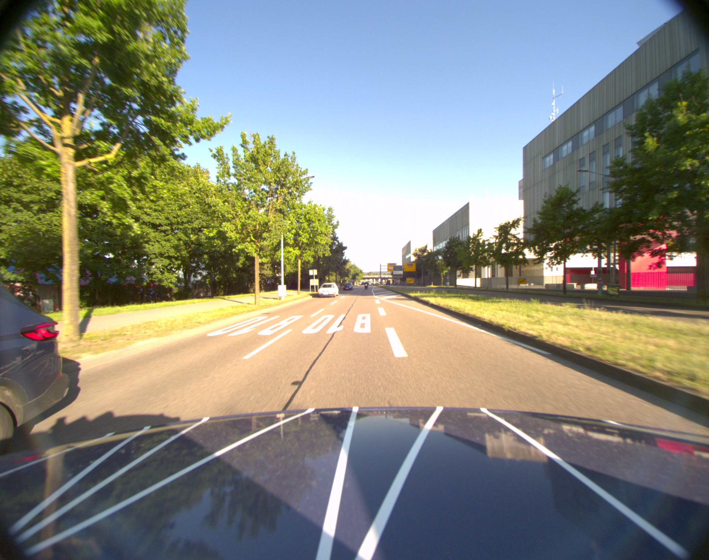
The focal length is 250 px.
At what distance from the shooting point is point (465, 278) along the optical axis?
216ft

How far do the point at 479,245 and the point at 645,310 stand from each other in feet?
103

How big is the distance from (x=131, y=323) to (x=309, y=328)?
7223mm

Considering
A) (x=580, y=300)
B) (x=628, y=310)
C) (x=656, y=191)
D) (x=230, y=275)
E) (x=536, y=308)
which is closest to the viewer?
(x=536, y=308)

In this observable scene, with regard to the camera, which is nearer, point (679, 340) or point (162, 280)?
point (679, 340)

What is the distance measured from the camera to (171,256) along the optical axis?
61.1 feet

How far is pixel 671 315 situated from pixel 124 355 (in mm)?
20545

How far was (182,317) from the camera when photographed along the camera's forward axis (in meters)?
11.2

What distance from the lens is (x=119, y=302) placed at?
2013 cm

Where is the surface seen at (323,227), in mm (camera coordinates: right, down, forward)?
(-3083, -5332, 23953)

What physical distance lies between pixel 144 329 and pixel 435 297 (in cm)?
1676

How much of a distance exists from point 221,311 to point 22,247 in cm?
1114

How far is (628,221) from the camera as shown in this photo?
1636cm

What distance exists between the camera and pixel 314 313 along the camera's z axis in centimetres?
1293

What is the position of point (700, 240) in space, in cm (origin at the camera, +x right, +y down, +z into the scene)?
(1885, -232, 1362)

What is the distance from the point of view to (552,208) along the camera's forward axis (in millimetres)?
24208

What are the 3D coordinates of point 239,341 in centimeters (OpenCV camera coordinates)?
(-341, 171, 729)

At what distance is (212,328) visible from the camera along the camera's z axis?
28.9 feet

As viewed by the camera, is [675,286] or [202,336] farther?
[675,286]

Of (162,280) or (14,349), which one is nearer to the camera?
(14,349)

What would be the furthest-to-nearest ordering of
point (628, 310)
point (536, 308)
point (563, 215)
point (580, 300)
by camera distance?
point (563, 215) > point (580, 300) > point (628, 310) > point (536, 308)

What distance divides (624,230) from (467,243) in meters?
26.3

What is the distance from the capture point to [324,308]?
50.4ft
